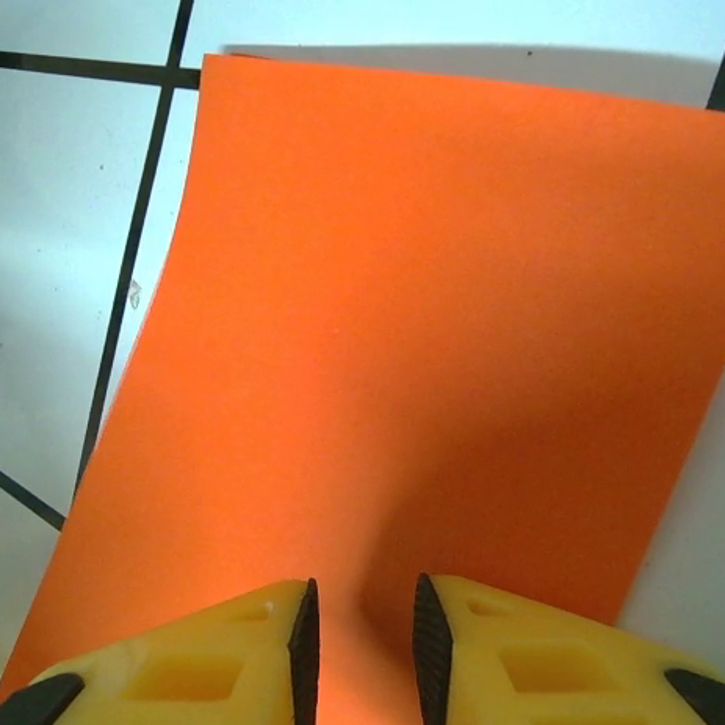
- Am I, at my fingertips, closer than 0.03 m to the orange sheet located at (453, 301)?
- No.
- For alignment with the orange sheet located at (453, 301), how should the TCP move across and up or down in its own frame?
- Right: 0.012 m; up: 0.042 m.
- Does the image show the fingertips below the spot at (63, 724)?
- No.
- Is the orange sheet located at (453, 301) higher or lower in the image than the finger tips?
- Higher.
